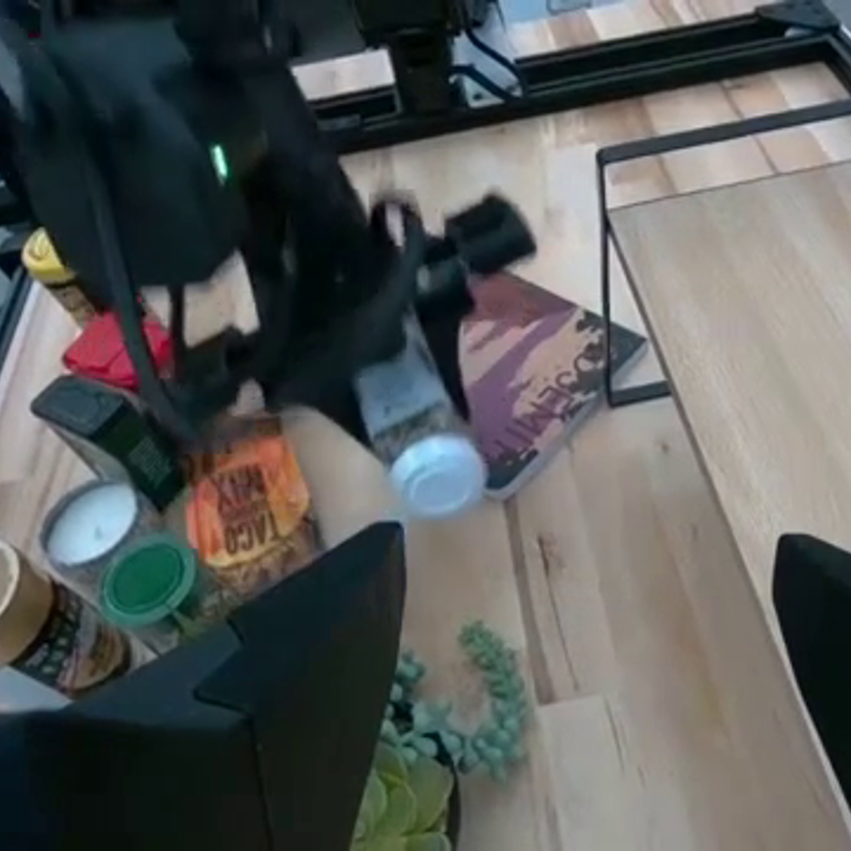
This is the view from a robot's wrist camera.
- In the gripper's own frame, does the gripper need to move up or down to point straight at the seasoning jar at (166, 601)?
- down
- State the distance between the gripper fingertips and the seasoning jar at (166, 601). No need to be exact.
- about 27 cm
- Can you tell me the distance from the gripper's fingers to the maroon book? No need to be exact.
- about 42 cm
